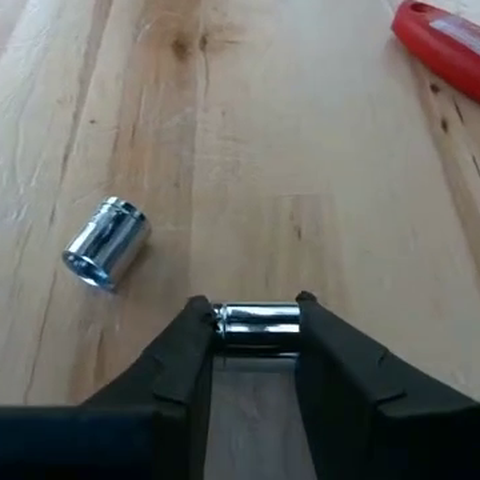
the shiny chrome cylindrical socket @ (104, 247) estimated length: 2.4 cm
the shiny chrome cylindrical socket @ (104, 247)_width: 1.5 cm
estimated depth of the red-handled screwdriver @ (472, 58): 15.1 cm
